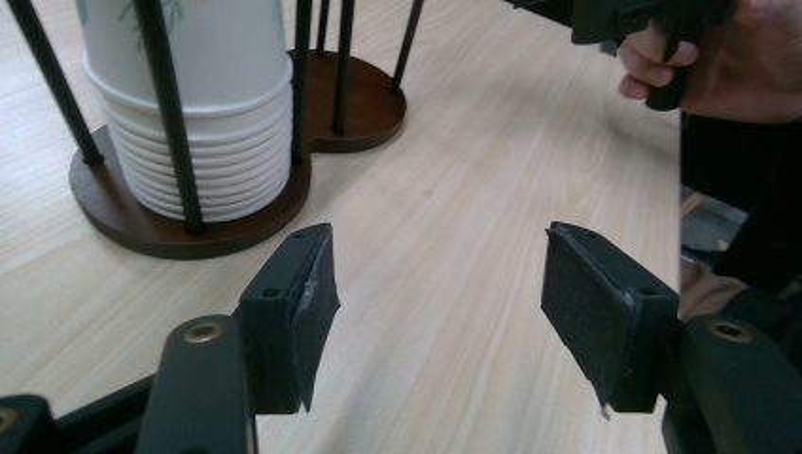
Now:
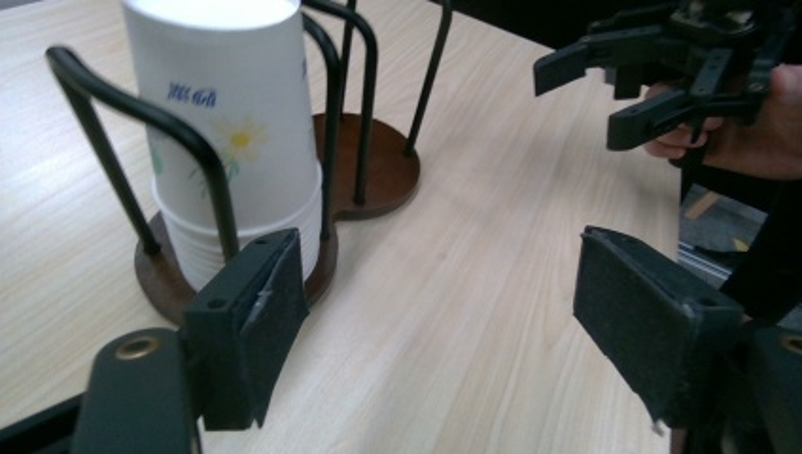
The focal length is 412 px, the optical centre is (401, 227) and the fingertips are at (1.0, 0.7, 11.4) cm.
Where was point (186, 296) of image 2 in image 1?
[127, 206]
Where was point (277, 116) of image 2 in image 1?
out of view
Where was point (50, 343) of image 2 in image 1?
out of view
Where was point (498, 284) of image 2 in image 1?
[489, 224]
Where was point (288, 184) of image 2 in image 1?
[245, 55]
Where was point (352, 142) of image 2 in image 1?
[331, 76]
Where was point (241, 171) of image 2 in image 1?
[185, 14]
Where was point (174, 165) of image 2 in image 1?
[100, 7]
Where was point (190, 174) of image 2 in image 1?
[118, 18]
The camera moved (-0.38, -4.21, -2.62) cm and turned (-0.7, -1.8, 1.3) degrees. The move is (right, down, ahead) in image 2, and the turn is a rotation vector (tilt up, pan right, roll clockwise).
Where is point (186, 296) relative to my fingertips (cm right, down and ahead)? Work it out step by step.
Match in image 1: (127, 206)
Lens distortion: small
Without the rotation = (127, 206) rotated by (0.7, 1.8, -1.3) degrees = (145, 207)
Shift in y = 207 − 296 = -89 px
Pixels from centre = 207 − 227 = -20 px
Depth = (focal length × move down − pixels from centre × move ahead) / shift = (412 × (-4.21) − (-20) × (-2.62)) / (-89) = (-1734.52 − 52.4) / (-89) = -1786.92 / (-89) = 20.1 cm
Right of the camera = (x − centre x) × depth / focal length = (186 − 401) × 20.1 / 412 = -10.5 cm
Down from the camera = (y − centre y) × depth / focal length = (296 − 227) × 20.1 / 412 = 3.4 cm
From the fingertips = (right, down, depth) − fingertips = (-10.5, 3.4, 20.1) − (1.0, 0.7, 11.4) = (-11.5, 2.7, 8.7) cm
Between the fingers? no
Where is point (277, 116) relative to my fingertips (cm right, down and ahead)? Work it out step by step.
Match in image 1: out of view, so can't triangulate
Depth ≈ 14.4 cm
Right of the camera = (x − centre x) × depth / focal length = (277 − 401) × 14.4 / 412 = -4.3 cm
Down from the camera = (y − centre y) × depth / focal length = (116 − 227) × 14.4 / 412 = -3.9 cm
From the fingertips = (right, down, depth) − fingertips = (-4.3, -3.9, 14.4) − (1.0, 0.7, 11.4) = (-5.3, -4.6, 3.0) cm
Between the fingers? no
